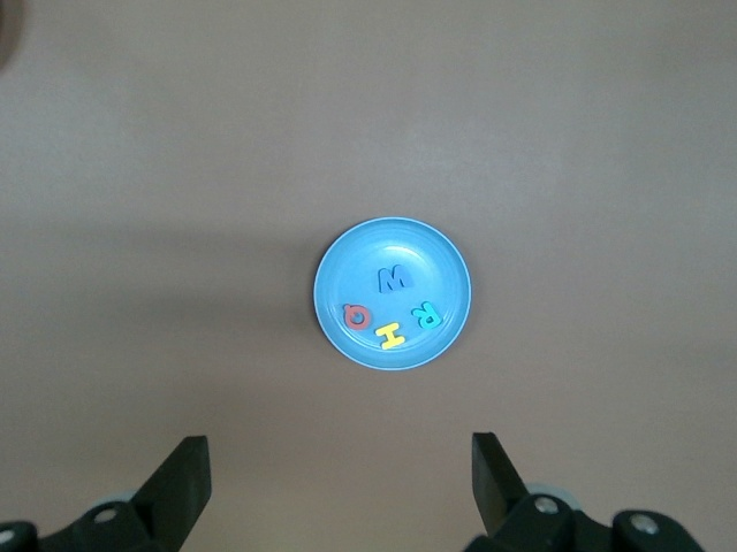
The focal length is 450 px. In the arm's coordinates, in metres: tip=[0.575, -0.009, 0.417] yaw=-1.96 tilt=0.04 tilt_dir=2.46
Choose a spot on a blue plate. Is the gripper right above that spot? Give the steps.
Blue plate: at (347, 270)
Going straight down, the gripper lands at: (363, 273)
Offset right in the image ≈ -0.020 m
Offset up in the image ≈ 0.005 m
Image right, in the arm's axes = (cos(yaw), sin(yaw)) = (cos(-1.96), sin(-1.96)) = (-0.379, -0.925)
Image up, in the arm's axes = (-sin(yaw), cos(yaw)) = (0.925, -0.379)
Move = offset right × image right + offset up × image up = -0.020 × (-0.379, -0.925) + 0.005 × (0.925, -0.379) = (0.012, 0.017) m
Goal = tip + move = (0.575, -0.009) + (0.012, 0.017) = (0.587, 0.008) m
Distance to move = √(0.012² + 0.017²) = 0.021 m
Lined up (within 0.02 m)? 0.021 ≥ 0.02, so no
